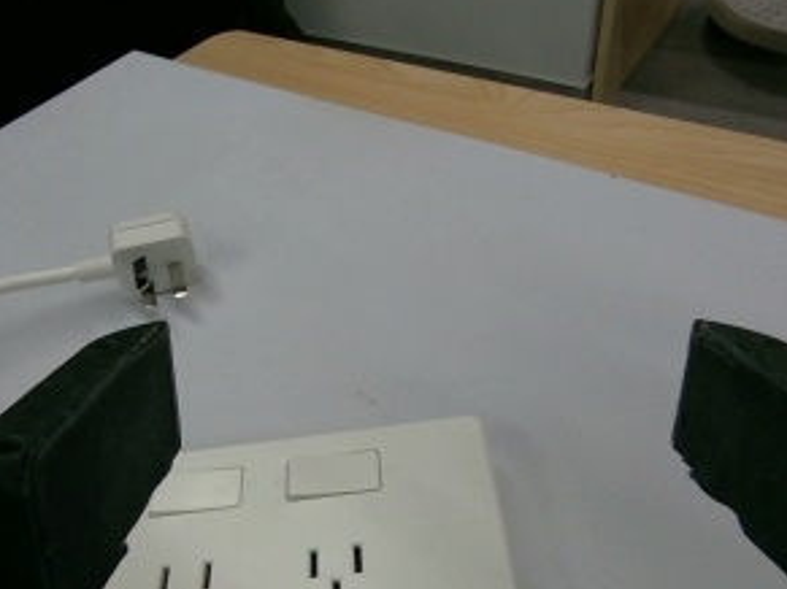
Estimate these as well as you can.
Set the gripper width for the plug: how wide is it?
34 millimetres

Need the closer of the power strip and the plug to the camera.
the power strip

